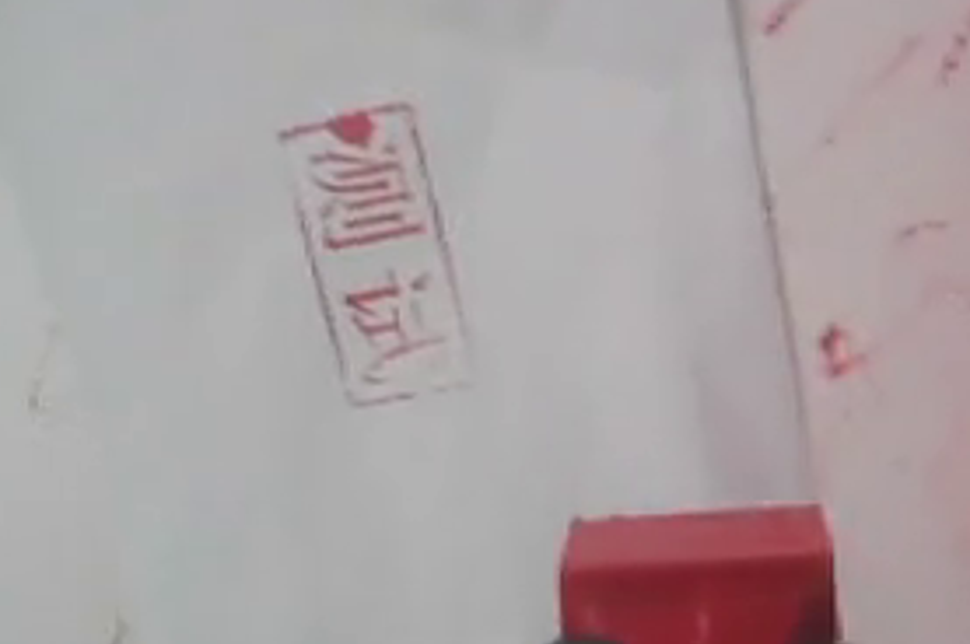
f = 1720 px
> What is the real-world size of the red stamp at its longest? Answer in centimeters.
3.9
